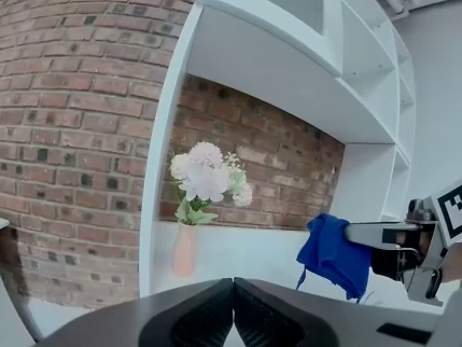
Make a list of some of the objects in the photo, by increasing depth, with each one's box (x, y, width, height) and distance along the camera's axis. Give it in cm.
1. pink and white flower: [180, 164, 48, 39]; 24.3 cm
2. pink and white flower: [170, 153, 21, 28]; 25.6 cm
3. pink and white flower: [188, 142, 35, 26]; 27.6 cm
4. pink and white flower: [233, 183, 20, 24]; 28.2 cm
5. pink flower vase: [171, 222, 26, 56]; 34.4 cm
6. white cabinet: [330, 143, 66, 79]; 52.9 cm

